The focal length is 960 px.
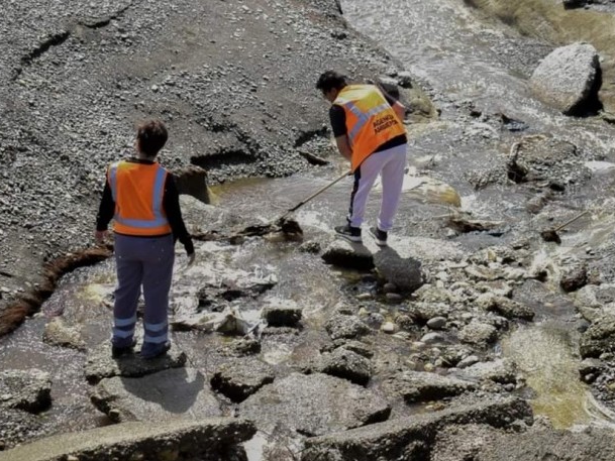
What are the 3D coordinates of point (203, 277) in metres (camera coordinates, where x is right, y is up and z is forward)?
(-0.94, -0.43, 8.61)

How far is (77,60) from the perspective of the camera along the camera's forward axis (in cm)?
1210

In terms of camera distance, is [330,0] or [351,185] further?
[330,0]

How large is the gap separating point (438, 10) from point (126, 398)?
14.5 meters

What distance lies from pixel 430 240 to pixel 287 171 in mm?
2611

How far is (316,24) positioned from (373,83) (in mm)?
2074

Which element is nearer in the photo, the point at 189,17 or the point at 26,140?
the point at 26,140

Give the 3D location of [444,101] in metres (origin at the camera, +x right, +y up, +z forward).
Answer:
(2.13, 2.01, 14.84)

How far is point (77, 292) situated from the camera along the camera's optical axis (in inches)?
324

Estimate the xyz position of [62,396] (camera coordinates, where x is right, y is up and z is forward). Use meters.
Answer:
(-1.65, -1.12, 6.44)

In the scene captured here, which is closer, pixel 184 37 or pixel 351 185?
pixel 351 185

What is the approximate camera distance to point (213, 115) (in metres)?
12.0

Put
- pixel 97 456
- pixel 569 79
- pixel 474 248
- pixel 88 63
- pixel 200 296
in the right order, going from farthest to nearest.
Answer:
1. pixel 569 79
2. pixel 88 63
3. pixel 474 248
4. pixel 200 296
5. pixel 97 456

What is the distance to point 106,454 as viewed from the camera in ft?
16.1

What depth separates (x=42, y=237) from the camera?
8759 mm

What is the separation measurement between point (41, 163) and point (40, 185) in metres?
0.40

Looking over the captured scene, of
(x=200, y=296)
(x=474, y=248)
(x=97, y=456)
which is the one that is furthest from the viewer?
(x=474, y=248)

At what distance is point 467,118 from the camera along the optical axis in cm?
1402

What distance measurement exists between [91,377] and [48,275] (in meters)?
2.11

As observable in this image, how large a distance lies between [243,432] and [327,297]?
10.7ft

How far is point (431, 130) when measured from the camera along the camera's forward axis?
13384mm

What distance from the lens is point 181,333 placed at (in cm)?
754

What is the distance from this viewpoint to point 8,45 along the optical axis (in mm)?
11623
